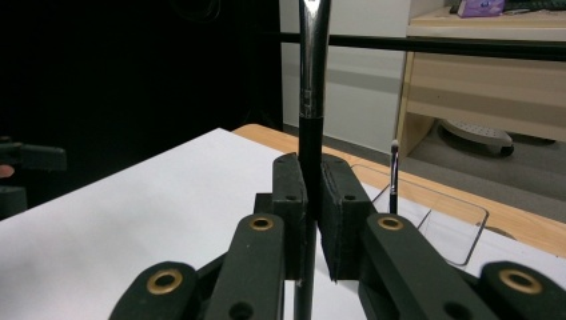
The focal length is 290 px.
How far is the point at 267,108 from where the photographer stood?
1701 mm

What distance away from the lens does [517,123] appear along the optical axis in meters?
1.169

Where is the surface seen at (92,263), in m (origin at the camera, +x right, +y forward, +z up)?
(-0.230, 0.350, -0.126)

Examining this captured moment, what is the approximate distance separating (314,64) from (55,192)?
4.242ft

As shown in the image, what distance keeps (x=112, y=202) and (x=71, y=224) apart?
6.1 cm

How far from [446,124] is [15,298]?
200.0 centimetres

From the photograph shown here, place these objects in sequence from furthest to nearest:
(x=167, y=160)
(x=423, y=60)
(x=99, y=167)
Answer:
1. (x=423, y=60)
2. (x=99, y=167)
3. (x=167, y=160)

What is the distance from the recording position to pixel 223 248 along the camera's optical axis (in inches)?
14.15

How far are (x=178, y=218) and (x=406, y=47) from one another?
940 mm

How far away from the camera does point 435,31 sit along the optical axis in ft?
3.769

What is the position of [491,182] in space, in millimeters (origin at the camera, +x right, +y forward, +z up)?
(1046, 1438, -111)

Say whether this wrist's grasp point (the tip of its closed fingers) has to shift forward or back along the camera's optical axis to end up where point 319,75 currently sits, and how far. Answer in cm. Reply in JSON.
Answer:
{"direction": "back", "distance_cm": 3.8}

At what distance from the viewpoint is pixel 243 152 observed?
1.869 ft

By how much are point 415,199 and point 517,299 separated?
0.255 metres

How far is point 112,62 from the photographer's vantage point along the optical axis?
1087 millimetres

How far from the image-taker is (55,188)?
1045mm

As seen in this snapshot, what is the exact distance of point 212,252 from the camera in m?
0.355

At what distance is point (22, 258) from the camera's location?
0.365m

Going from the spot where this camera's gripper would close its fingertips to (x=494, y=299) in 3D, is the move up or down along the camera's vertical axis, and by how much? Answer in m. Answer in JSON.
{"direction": "down", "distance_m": 0.018}

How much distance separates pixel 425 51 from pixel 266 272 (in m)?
1.096

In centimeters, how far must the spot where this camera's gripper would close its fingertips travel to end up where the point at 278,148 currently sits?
50.0

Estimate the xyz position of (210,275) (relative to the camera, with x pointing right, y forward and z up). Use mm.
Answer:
(-15, 62, -25)

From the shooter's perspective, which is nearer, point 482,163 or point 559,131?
point 559,131

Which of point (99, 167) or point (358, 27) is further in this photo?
point (358, 27)

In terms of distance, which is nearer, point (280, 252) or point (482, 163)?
point (280, 252)

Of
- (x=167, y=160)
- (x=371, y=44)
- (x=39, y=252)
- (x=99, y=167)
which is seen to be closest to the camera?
(x=39, y=252)

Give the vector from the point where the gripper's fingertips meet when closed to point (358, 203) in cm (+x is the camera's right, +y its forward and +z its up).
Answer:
(1.1, -3.7, -0.5)
